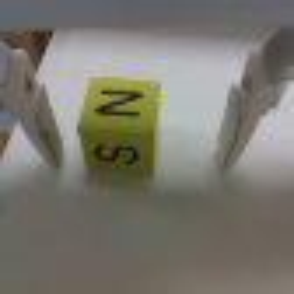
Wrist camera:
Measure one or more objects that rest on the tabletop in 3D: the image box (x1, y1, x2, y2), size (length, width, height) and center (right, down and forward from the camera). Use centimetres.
1. yellow letter cube: [77, 77, 161, 175]; [3.5, 3.5, 3.3]; [-1.2, -1.0, 18.4] cm

